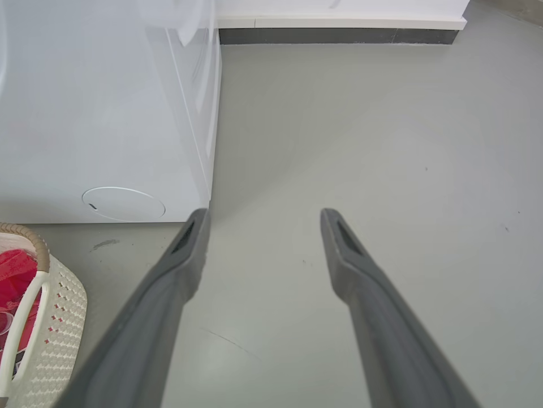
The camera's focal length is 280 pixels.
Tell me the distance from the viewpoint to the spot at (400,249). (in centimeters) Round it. around 49 centimeters
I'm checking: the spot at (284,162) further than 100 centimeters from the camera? no
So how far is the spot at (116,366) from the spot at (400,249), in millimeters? around 500 millimeters
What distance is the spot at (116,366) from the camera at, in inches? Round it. around 2 inches
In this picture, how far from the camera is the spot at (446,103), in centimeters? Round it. around 69 centimeters
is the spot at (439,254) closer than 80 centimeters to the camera yes
